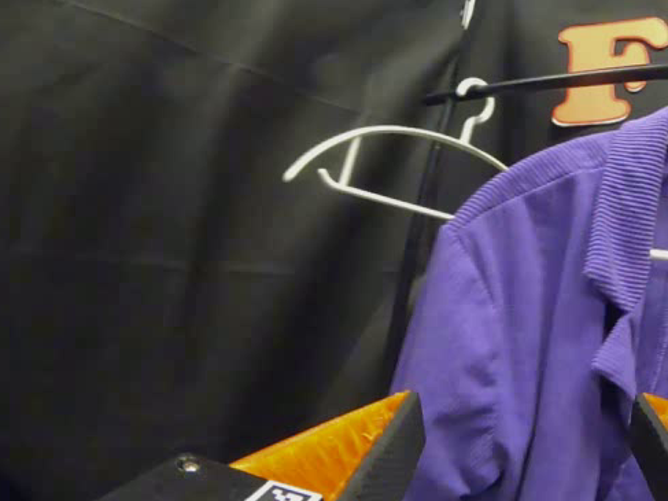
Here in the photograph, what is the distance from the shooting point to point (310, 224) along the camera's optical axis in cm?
89.4

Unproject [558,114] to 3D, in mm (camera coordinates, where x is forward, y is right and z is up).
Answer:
(824, 480, 342)

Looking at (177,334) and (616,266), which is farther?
(177,334)

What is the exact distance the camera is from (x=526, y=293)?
0.868 ft

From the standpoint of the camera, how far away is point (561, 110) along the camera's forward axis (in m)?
0.821

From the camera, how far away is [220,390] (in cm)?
79.1

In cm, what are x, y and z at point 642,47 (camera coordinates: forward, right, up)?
(66.9, 62.6, 50.3)

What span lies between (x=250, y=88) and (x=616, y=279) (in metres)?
0.717

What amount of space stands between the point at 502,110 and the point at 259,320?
769mm

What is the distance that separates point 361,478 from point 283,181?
2.528 ft

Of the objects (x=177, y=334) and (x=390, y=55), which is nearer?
(x=177, y=334)

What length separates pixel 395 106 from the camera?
0.984 meters

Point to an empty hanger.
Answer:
(372, 162)

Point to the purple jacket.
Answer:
[593,350]

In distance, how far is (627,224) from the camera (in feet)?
0.723

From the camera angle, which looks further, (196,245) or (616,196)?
(196,245)

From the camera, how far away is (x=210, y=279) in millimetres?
773

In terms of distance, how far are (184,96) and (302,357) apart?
0.597m

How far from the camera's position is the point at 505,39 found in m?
0.963
